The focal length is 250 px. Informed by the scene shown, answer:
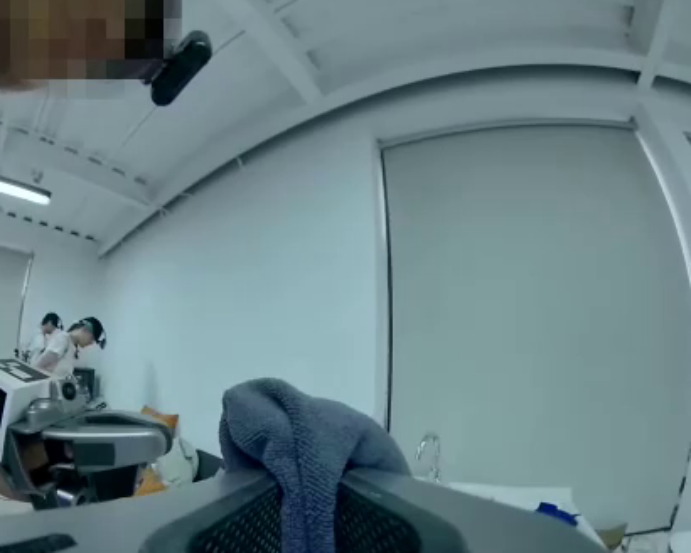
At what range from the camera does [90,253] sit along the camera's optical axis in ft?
9.33

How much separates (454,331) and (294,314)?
2.491 ft

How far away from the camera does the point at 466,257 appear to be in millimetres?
1132

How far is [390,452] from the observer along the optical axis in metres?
0.09

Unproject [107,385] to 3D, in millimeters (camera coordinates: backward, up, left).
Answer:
(-2077, -1161, 2860)

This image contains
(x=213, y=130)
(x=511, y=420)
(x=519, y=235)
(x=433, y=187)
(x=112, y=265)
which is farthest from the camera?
(x=112, y=265)

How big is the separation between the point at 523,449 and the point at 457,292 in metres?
0.71

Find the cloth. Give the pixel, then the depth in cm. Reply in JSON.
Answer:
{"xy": [299, 477], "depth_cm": 7.2}

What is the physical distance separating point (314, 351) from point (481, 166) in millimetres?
1242

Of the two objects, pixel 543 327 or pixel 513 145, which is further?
pixel 513 145

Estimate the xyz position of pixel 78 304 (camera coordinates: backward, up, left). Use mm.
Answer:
(-2513, -168, 3789)

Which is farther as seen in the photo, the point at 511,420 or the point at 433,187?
the point at 433,187

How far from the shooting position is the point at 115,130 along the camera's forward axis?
1483 mm

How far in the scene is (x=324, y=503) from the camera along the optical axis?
68 millimetres

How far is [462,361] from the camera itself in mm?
990

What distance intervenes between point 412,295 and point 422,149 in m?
0.85

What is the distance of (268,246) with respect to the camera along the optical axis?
147.9 cm

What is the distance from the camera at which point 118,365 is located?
2021mm
